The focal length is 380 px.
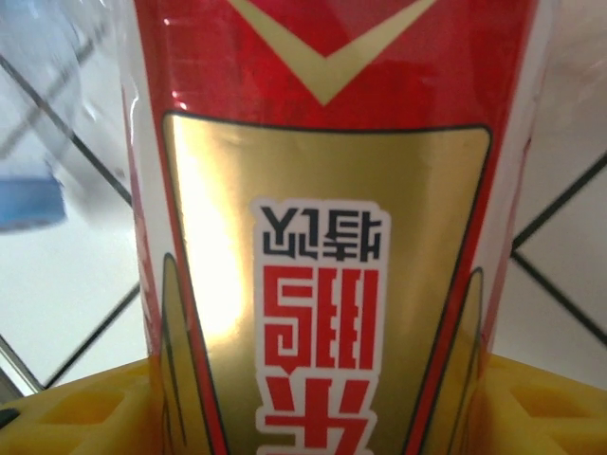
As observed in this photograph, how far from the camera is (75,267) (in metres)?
0.18

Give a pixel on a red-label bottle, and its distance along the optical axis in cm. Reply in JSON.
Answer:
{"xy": [323, 190], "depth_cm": 5.1}

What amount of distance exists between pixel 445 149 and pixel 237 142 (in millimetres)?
28

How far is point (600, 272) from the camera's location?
5.51 inches

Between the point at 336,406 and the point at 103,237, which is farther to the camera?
the point at 103,237

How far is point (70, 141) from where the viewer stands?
0.18m

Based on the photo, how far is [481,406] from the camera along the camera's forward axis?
65mm

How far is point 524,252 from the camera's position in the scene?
0.14 metres

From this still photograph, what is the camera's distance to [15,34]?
7.26 inches

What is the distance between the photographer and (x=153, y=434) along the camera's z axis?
65mm

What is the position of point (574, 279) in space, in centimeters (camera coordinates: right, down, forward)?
(10.3, 1.8, 14.2)

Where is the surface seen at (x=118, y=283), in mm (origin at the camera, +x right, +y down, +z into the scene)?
(-87, 25, 175)

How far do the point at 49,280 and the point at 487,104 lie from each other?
0.20 m

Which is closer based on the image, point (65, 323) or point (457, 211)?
point (457, 211)

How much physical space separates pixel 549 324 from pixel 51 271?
22.2 cm

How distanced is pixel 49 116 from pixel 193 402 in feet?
0.60

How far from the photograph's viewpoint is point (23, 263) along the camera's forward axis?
184mm

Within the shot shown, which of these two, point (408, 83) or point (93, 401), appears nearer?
point (408, 83)
